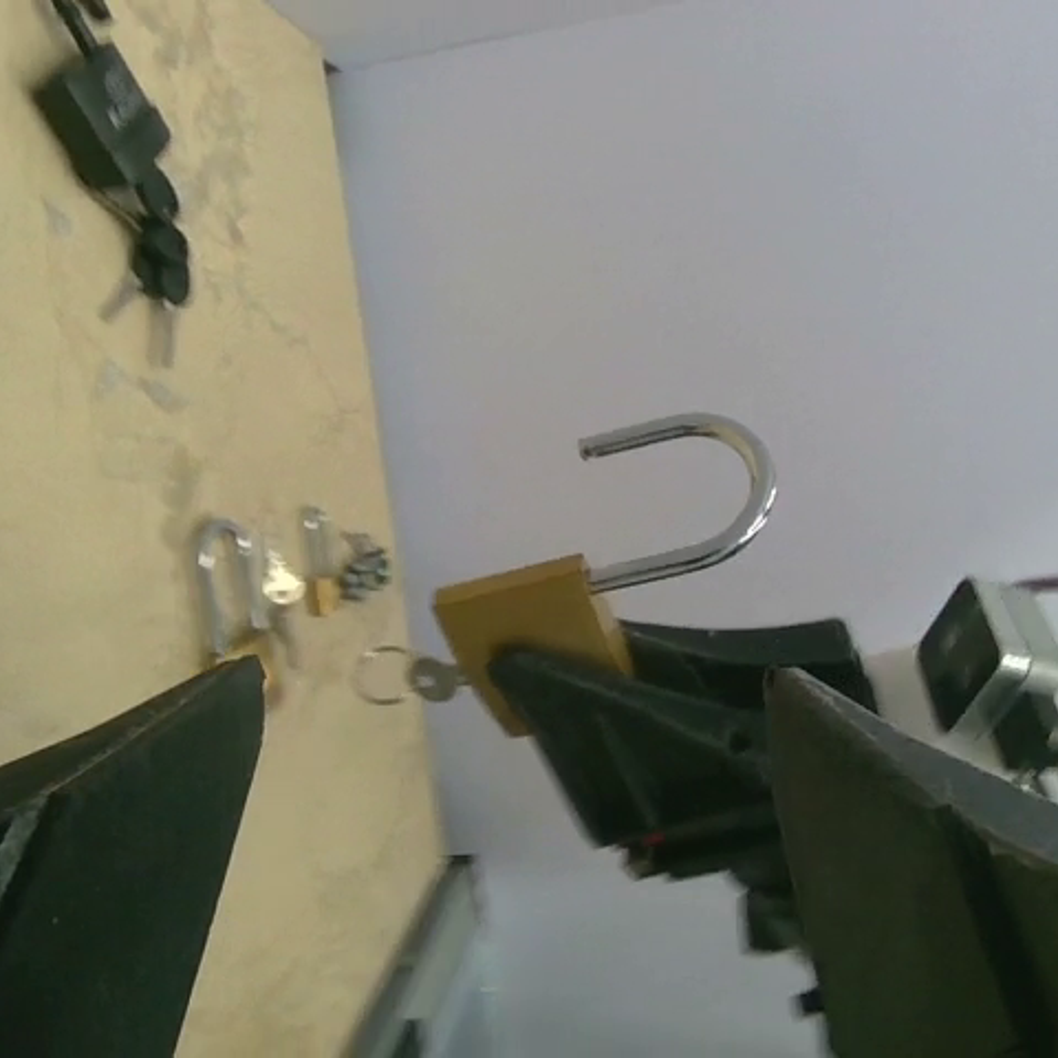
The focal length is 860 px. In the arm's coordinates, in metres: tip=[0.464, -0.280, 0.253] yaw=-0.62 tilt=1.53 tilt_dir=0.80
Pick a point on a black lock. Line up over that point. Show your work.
Black lock: pixel (93, 104)
Spot straight below the gripper: left of the image
Gap right in the image ≈ 0.020 m
Gap up in the image ≈ 0.298 m
Image right, in the arm's axes = (cos(yaw), sin(yaw)) = (cos(-0.62), sin(-0.62)) = (0.814, -0.581)
Image up, in the arm's axes = (-sin(yaw), cos(yaw)) = (0.581, 0.814)
Move = gap right × image right + gap up × image up = 0.020 × (0.814, -0.581) + 0.298 × (0.581, 0.814) = (0.189, 0.231) m
New position = tip + move = (0.464, -0.280) + (0.189, 0.231) = (0.653, -0.049) m
Length of the move = √(0.189² + 0.231²) = 0.298 m
Already lined up (within 0.02 m)? 0.298 ≥ 0.02, so no
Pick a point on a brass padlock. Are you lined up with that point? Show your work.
Brass padlock: pixel (545, 605)
Spot straight below the gripper: left of the image
Gap right in the image ≈ 0.093 m
Gap up in the image ≈ 0.065 m
Image right, in the arm's axes = (cos(yaw), sin(yaw)) = (cos(-0.62), sin(-0.62)) = (0.814, -0.581)
Image up, in the arm's axes = (-sin(yaw), cos(yaw)) = (0.581, 0.814)
Move = gap right × image right + gap up × image up = 0.093 × (0.814, -0.581) + 0.065 × (0.581, 0.814) = (0.113, -0.001) m
New position = tip + move = (0.464, -0.280) + (0.113, -0.001) = (0.577, -0.281) m
Length of the move = √(0.113² + (-0.001)²) = 0.113 m
Lined up (within 0.02 m)? 0.113 ≥ 0.02, so no
